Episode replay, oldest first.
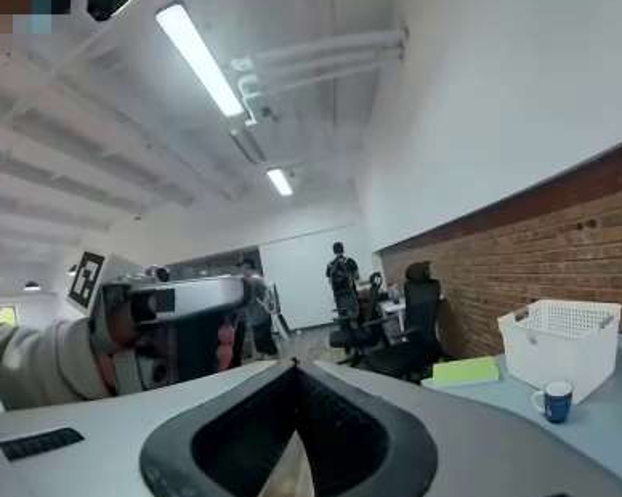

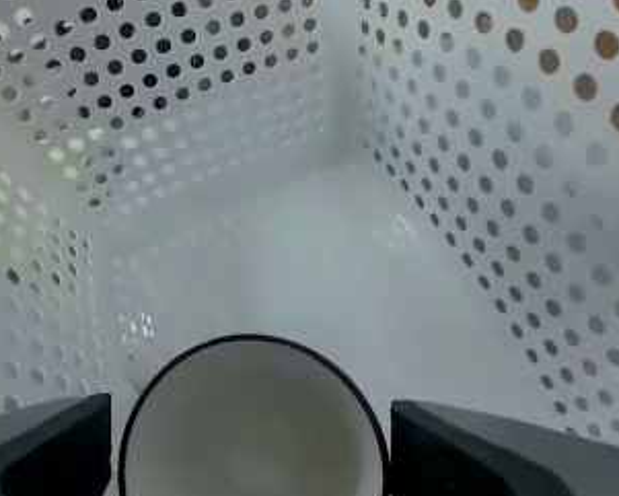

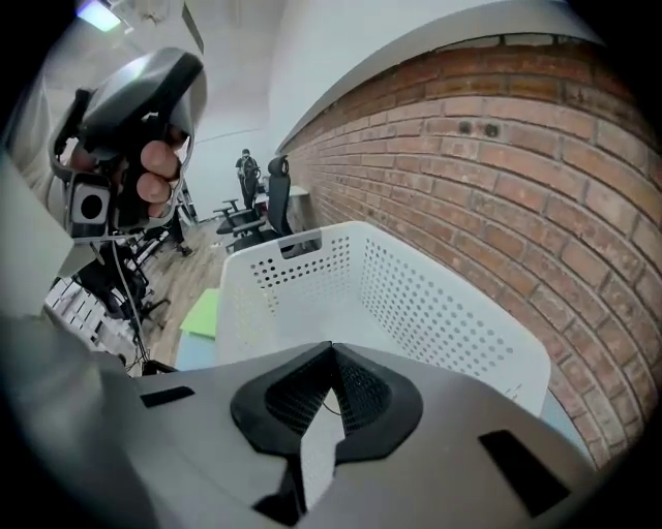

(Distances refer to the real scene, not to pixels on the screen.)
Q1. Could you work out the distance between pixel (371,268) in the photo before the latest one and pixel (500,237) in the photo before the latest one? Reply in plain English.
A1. I'd say 0.3 feet.

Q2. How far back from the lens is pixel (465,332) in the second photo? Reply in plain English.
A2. Depth: 0.6 feet.

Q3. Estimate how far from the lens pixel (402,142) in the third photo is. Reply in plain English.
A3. It's 1.4 feet away.

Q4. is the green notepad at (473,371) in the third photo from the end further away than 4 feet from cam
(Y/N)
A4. N

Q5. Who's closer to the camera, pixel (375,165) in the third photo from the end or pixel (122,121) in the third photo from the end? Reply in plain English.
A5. Going with pixel (122,121) in the third photo from the end.

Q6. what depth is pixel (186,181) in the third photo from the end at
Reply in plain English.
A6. Its depth is about 13.8 feet.

